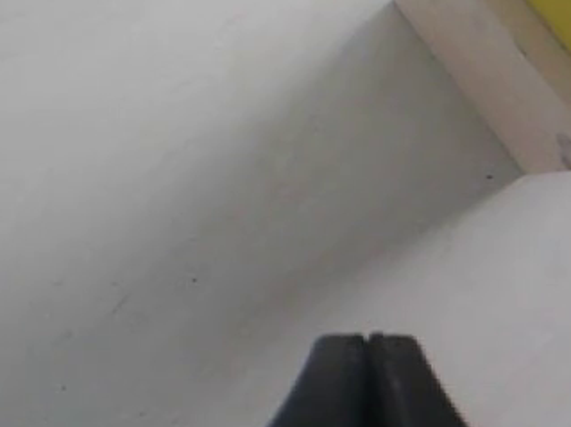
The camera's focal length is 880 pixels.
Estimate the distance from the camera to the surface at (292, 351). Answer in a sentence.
I'd estimate 30.7 centimeters.

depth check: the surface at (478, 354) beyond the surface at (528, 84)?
yep

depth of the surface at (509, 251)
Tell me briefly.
30.8 centimeters from the camera.

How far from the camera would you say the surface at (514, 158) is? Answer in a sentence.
It's 30.5 centimeters away.

